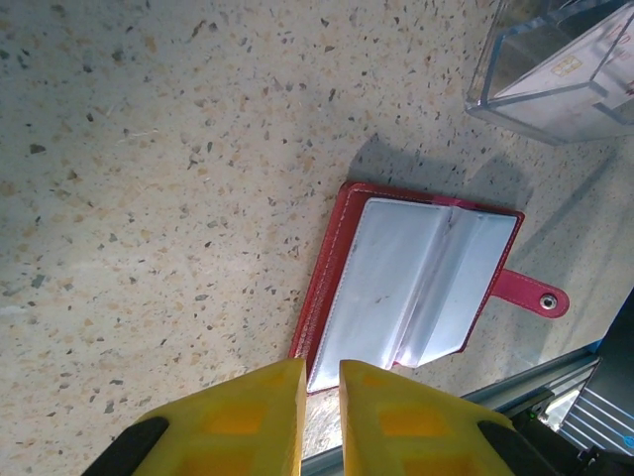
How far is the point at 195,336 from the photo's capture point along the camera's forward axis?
0.452 ft

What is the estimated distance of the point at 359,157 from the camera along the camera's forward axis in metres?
0.15

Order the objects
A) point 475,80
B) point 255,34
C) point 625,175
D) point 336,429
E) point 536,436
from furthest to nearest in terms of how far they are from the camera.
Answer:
point 536,436 > point 625,175 > point 336,429 > point 475,80 > point 255,34

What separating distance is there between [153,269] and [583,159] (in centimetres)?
29.9

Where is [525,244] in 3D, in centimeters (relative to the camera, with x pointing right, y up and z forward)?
(15.0, -0.5, 27.6)

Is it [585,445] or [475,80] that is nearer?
[475,80]

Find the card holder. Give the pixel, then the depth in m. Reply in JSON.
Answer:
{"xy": [416, 288], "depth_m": 0.195}

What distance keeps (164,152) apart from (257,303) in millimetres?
68

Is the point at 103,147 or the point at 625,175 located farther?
the point at 625,175

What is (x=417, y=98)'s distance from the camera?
0.508 feet

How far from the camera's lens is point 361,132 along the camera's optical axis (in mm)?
145

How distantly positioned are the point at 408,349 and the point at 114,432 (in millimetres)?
147

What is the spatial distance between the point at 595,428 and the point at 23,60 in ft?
2.83

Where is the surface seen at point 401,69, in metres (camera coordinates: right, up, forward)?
(0.032, 0.063, 0.144)

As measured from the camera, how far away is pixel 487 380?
34.9 centimetres

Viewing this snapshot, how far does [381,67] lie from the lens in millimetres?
138

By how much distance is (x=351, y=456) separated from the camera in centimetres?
6.1

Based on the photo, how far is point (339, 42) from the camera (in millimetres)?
124
